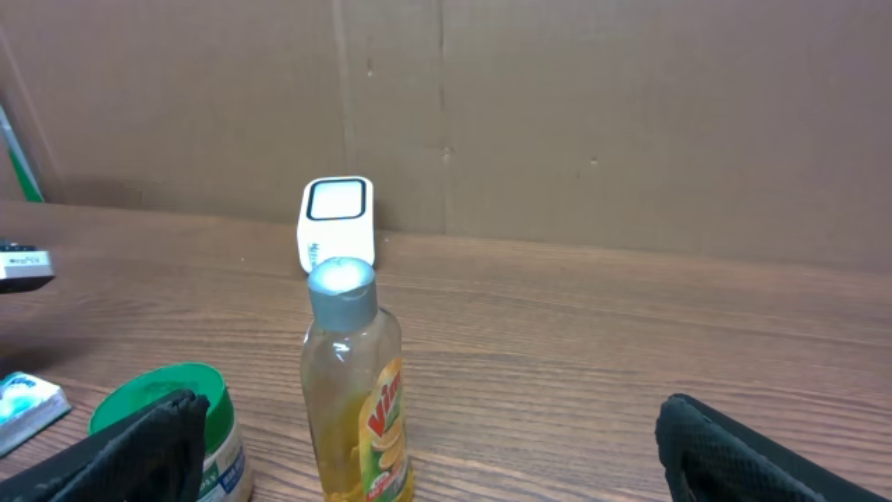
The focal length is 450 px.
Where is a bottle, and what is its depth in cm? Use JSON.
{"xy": [351, 360], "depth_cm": 21.1}
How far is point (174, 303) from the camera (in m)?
0.501
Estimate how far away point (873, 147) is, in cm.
48.1
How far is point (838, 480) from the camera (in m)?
0.061
